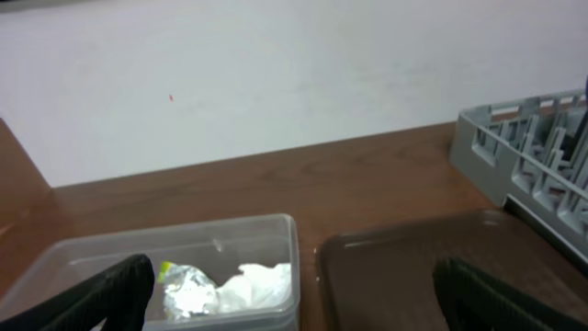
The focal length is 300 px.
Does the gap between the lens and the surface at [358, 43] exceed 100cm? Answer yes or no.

No.

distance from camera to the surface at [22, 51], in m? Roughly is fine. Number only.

0.56

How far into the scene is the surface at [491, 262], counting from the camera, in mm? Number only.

384

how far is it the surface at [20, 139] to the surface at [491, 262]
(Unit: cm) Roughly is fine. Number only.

91

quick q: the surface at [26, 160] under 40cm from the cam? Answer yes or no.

No.

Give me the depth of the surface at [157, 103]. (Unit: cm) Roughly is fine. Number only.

63

